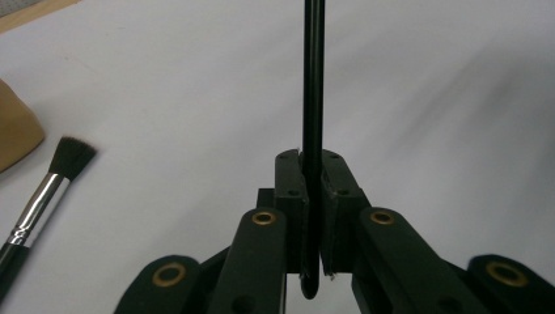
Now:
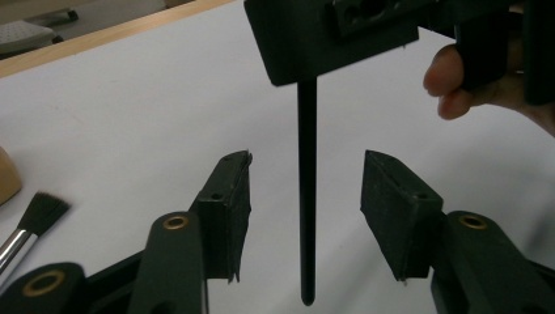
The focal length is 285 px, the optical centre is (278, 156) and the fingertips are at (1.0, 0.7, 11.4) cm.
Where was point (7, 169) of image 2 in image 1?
[27, 116]
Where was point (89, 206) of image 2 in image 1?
[116, 150]
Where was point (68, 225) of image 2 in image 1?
[98, 171]
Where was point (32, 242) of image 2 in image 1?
[65, 186]
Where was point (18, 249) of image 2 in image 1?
[53, 192]
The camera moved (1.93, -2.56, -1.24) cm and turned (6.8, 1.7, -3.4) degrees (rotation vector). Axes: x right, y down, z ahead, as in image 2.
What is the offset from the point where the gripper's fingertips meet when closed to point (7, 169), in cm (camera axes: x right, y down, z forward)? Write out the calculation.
In image 1: (27, 116)
Lens distortion: small
Corrected for the turn = (27, 116) rotated by (-6.8, -1.7, 3.4) degrees = (17, 134)
Shift in y = 134 - 169 = -35 px
Pixels from centre = 134 - 156 = -22 px
Depth = (focal length * move down - pixels from centre * move ahead) / shift = (285 * (-2.56) - (-22) * (-1.24)) / (-35) = (-729.6 - 27.28) / (-35) = -756.88 / (-35) = 21.6 cm
Right of the camera ~ -20.7 cm
Down from the camera ~ 1.0 cm
From the fingertips = (right, down, depth) - fingertips = (-20.7, 1.0, 21.6) - (1.0, 0.7, 11.4) = (-21.7, 0.3, 10.2) cm
Between the fingers? no
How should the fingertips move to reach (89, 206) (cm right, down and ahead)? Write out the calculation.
In image 1: (116, 150)
Lens distortion: small
Corrected for the turn = (116, 150) rotated by (-6.8, -1.7, 3.4) degrees = (104, 174)
Shift in y = 174 - 206 = -32 px
Pixels from centre = 174 - 156 = 18 px
Depth = (focal length * move down - pixels from centre * move ahead) / shift = (285 * (-2.56) - 18 * (-1.24)) / (-32) = (-729.6 - (-22.32)) / (-32) = -707.28 / (-32) = 22.1 cm
Right of the camera = (x - centre x) * depth / focal length = (89 - 278) * 22.1 / 285 = -14.7 cm
Down from the camera = (y - centre y) * depth / focal length = (206 - 156) * 22.1 / 285 = 3.9 cm
From the fingertips = (right, down, depth) - fingertips = (-14.7, 3.9, 22.1) - (1.0, 0.7, 11.4) = (-15.7, 3.2, 10.7) cm
Between the fingers? no
